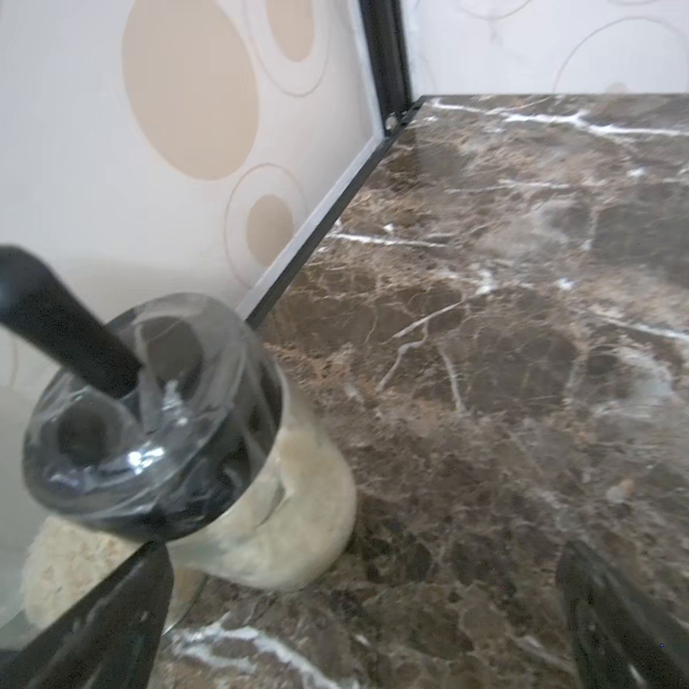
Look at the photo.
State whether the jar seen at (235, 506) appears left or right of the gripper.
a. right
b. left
b
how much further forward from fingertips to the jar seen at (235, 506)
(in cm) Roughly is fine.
1 cm
